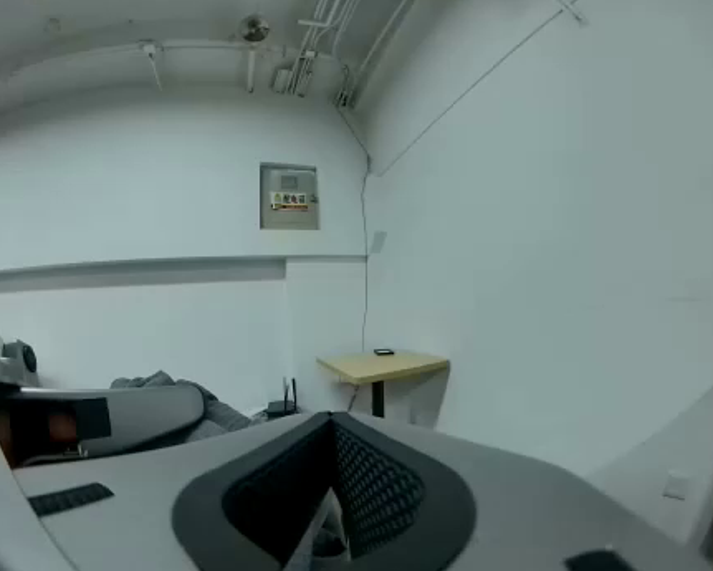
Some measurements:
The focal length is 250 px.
camera to the point at column 153, row 197 distance pls Answer: 128 cm
Tell me the distance between the camera and the point at column 291, row 78. Answer: 161 cm
For my depth test, please say which of the point at column 224, row 230 and the point at column 442, row 113 is the farther object. Answer: the point at column 224, row 230
